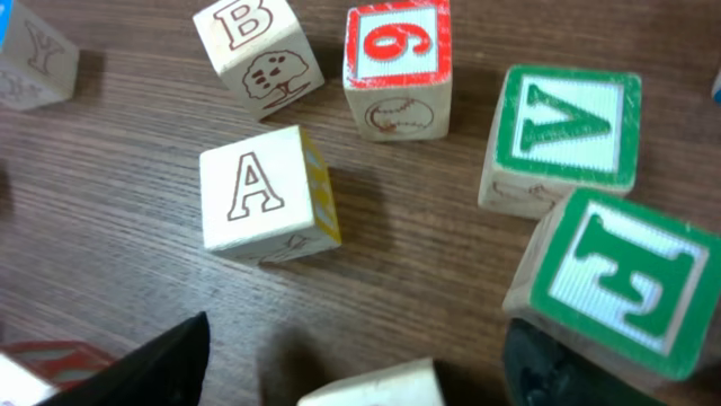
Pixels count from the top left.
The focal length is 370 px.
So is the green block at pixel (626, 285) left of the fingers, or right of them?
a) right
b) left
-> a
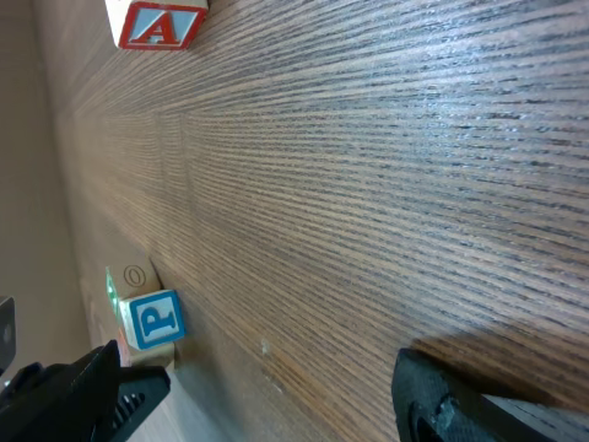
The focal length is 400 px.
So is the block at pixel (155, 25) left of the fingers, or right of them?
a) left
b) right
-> a
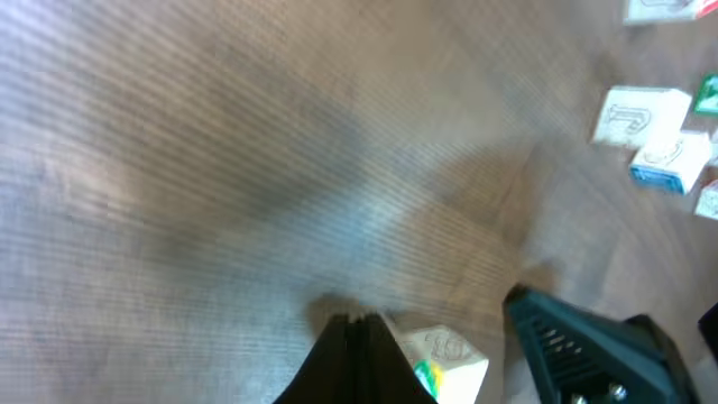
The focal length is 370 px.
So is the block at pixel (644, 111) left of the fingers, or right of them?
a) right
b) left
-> a
